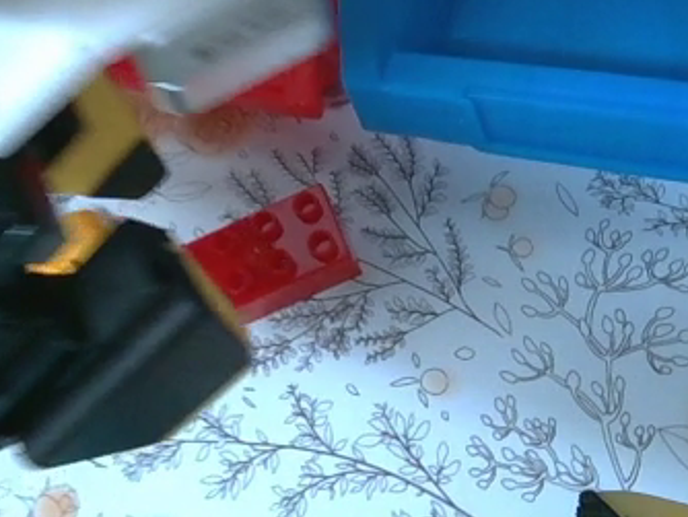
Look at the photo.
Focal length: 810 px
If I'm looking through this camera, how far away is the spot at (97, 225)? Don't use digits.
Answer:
thirty-two centimetres
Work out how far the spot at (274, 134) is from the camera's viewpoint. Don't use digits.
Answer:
thirty-two centimetres
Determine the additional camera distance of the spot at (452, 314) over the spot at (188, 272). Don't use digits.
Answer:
ten centimetres
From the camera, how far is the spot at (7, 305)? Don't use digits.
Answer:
fifteen centimetres
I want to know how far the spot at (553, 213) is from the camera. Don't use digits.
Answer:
twenty-eight centimetres
